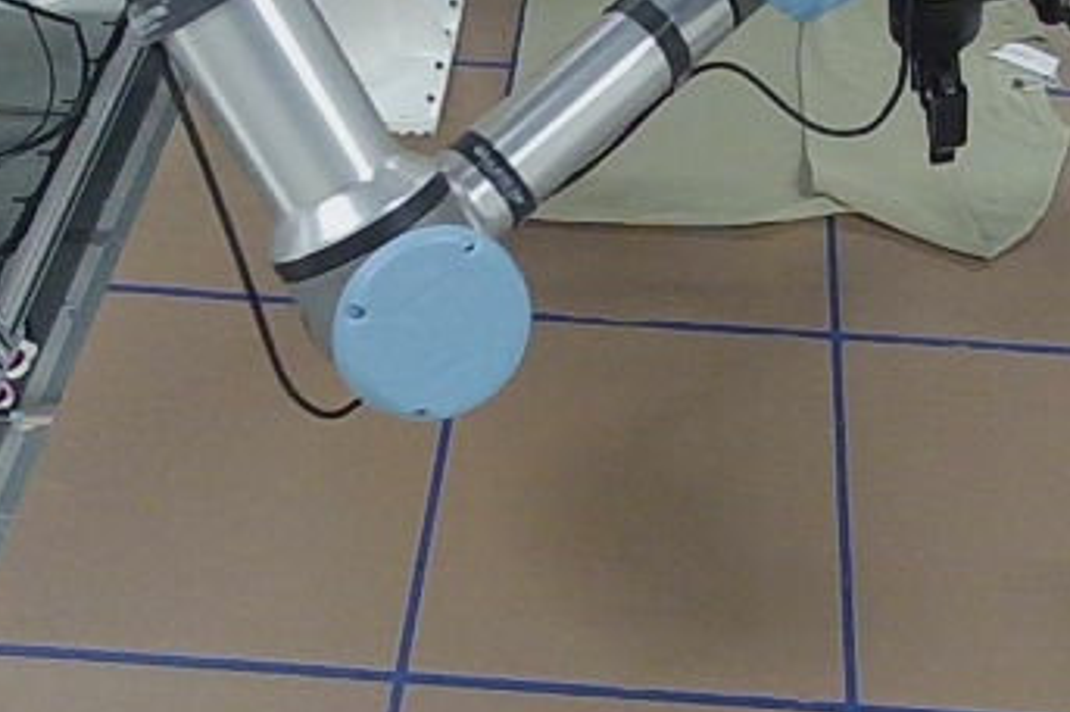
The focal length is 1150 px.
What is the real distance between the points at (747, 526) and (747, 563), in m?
0.039
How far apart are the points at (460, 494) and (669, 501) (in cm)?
20.4
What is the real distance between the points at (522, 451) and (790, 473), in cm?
26.8
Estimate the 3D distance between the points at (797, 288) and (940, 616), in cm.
39.2
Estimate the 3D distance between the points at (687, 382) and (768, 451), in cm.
11.3
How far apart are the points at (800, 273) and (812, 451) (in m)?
0.230
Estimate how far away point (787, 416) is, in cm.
118.0
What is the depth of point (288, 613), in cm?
105.8
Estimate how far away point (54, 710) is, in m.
1.005
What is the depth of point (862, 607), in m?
1.059
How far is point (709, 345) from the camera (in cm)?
122.7
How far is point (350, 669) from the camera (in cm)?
102.5
